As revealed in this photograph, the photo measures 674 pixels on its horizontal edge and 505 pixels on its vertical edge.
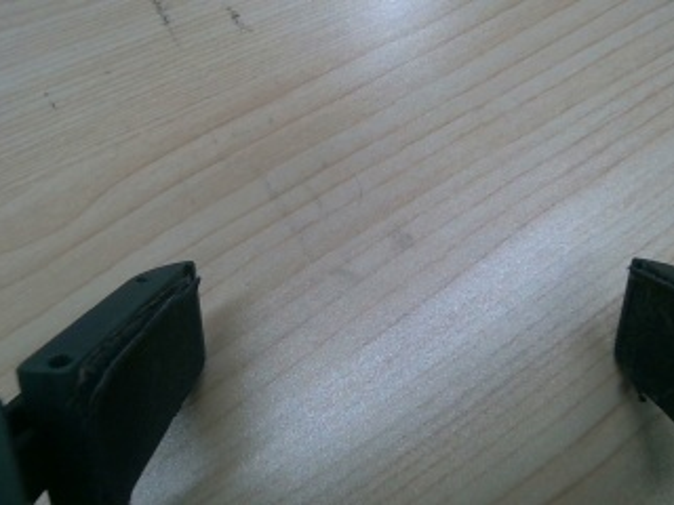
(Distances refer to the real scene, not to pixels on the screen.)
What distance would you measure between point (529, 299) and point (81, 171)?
125 mm

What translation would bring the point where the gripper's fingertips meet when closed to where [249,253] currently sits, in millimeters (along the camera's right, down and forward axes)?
(-37, -7, 3)

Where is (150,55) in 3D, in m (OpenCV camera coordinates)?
(-0.061, -0.064, 0.152)

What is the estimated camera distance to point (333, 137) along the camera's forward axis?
0.130m

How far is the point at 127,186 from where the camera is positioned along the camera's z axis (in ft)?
0.420

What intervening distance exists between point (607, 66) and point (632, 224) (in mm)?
56

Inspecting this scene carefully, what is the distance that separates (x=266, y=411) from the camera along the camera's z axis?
9.8cm

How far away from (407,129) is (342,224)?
3.6 centimetres

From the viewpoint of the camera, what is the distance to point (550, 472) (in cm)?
8.7

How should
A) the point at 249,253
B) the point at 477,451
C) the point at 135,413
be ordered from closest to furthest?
1. the point at 135,413
2. the point at 477,451
3. the point at 249,253

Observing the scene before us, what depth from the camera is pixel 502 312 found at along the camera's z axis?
0.103 m

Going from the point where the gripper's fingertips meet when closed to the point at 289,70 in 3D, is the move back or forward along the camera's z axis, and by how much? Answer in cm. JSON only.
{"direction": "forward", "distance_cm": 3.1}

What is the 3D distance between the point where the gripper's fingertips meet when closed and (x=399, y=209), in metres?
0.019

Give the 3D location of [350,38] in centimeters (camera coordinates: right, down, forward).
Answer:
(0.5, -6.9, 14.8)

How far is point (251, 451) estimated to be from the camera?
0.095 m

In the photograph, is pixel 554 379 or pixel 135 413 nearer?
pixel 135 413

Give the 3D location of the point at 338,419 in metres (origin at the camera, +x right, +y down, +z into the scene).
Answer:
(0.000, 0.035, 0.096)

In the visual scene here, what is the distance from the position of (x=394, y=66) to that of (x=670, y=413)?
0.377 ft

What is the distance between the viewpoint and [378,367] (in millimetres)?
100

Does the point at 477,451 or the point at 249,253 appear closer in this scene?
the point at 477,451

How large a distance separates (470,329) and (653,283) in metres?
0.038

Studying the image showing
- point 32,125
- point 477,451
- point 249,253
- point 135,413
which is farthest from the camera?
point 32,125

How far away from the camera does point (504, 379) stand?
0.316 feet

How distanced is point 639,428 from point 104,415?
0.097m

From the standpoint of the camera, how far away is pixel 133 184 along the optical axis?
0.128m

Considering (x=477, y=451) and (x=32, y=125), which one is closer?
(x=477, y=451)

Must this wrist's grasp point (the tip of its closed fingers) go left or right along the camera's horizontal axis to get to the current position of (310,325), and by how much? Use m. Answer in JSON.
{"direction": "left", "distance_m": 0.021}
